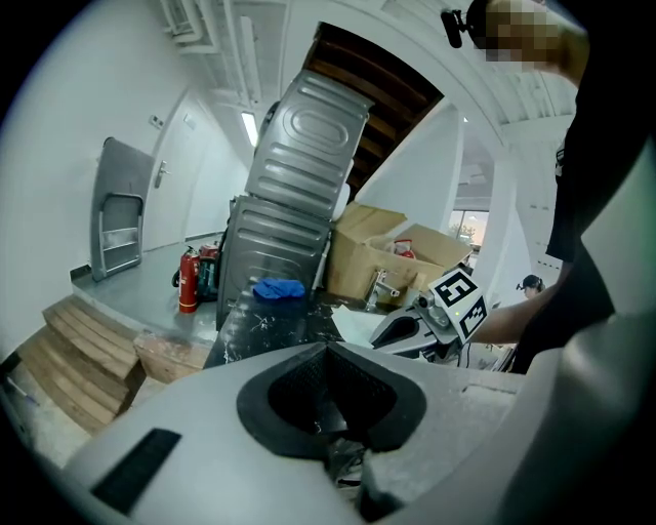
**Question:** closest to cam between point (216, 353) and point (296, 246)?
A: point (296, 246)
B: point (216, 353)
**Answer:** B

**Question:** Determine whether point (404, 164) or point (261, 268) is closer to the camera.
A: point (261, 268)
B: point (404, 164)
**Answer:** A

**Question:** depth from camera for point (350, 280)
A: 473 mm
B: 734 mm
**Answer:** B

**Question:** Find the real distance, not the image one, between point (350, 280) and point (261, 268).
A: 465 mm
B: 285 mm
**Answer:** A

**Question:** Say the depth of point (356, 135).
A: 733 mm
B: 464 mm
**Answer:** A

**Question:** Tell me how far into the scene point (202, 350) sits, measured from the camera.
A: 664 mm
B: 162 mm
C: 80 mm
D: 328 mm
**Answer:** A

